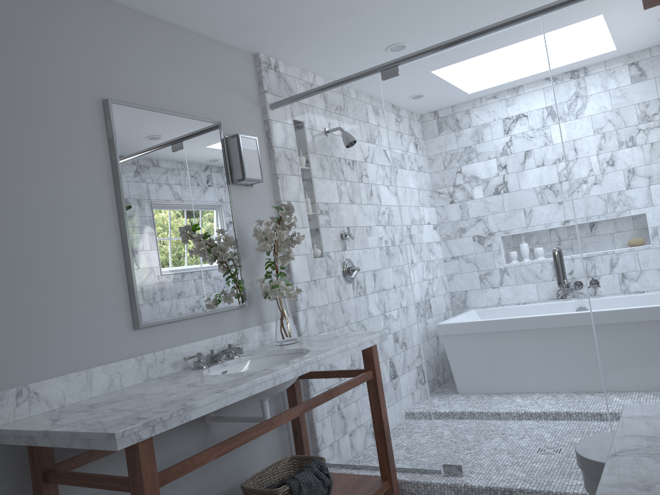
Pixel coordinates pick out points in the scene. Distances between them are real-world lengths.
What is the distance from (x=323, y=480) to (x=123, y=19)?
223cm

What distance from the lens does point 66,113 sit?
226 centimetres

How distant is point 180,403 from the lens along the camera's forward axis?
5.88ft

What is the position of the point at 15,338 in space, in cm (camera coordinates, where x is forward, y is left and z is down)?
(196, 108, 31)

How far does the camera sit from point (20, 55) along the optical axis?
2.14m

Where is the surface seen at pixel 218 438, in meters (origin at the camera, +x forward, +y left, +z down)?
(2.68, 0.53, 0.90)

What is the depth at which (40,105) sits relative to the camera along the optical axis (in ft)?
7.13

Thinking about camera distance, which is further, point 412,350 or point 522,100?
point 522,100

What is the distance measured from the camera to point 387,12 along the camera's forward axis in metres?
3.09

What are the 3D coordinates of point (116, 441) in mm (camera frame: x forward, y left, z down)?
(1523, 567, 516)

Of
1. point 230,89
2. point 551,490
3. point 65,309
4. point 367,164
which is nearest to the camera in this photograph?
point 65,309

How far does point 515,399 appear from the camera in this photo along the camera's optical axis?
535 cm

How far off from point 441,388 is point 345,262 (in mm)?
1722

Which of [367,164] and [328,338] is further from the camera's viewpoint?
[367,164]

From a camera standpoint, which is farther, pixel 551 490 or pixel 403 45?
pixel 403 45

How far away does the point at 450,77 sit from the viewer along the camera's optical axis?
7.36 metres

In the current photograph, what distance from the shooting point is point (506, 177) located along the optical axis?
6959 millimetres

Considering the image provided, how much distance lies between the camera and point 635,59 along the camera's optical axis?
22.4 ft

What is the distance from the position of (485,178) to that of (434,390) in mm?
2703

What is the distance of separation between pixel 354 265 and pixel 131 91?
4.00 m

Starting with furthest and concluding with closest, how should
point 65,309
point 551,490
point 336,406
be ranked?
point 336,406 > point 551,490 > point 65,309

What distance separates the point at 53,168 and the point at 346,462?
438cm

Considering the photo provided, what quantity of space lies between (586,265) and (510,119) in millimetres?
2174
